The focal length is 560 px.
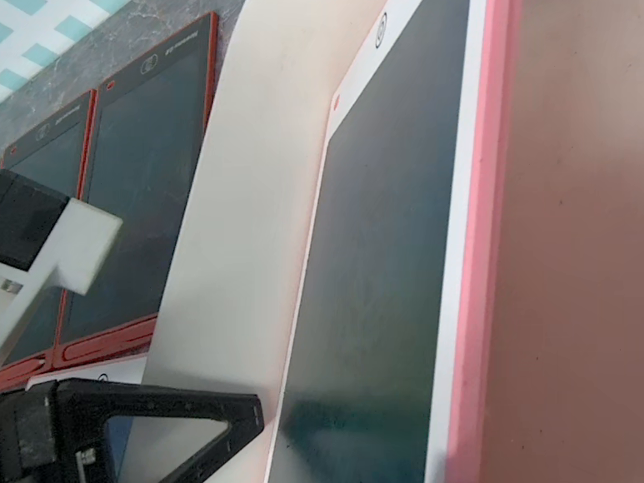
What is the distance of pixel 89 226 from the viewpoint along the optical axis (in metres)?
0.251

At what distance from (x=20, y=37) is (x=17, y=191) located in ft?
1.594

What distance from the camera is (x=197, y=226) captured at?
0.270 meters

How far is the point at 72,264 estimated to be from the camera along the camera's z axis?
0.245 metres

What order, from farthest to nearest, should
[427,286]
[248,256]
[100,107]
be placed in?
[100,107] → [248,256] → [427,286]

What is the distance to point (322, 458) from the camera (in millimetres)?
177

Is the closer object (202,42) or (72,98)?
(202,42)

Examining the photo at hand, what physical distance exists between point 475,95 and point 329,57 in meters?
0.182

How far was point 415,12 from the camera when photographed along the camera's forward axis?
14.6 cm

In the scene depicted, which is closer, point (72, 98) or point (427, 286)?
point (427, 286)

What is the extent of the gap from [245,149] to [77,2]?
1.406ft

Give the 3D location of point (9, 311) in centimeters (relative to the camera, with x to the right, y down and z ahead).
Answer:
(-10.8, 2.3, 23.5)

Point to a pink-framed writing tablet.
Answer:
[383,223]

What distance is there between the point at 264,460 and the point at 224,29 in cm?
29.0

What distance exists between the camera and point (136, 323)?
399 millimetres

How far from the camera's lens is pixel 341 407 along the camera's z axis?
16.4 cm

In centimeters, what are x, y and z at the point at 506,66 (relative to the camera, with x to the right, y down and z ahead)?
(3.5, -3.1, 9.8)

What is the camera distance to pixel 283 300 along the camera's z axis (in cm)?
27.6
